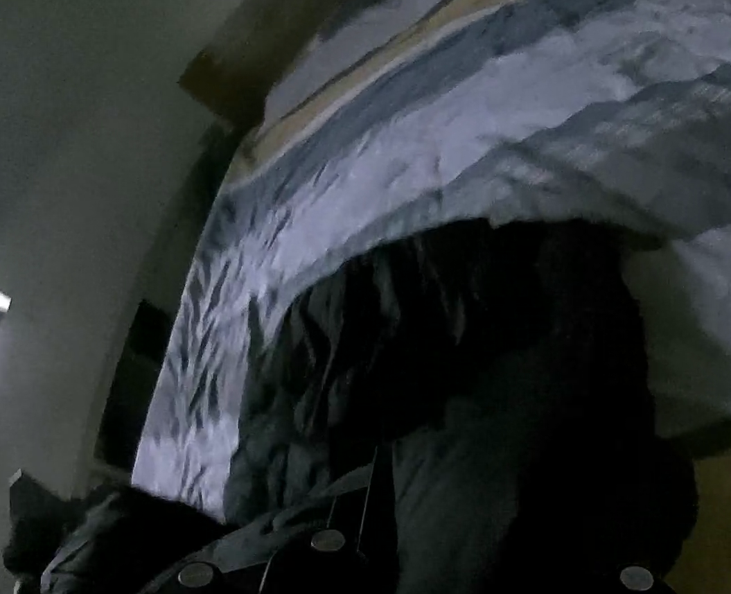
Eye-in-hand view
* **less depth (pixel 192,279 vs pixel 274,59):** pixel 192,279
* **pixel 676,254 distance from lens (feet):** 1
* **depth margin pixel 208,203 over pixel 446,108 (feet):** 4
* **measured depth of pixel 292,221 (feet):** 3
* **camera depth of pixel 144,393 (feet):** 6
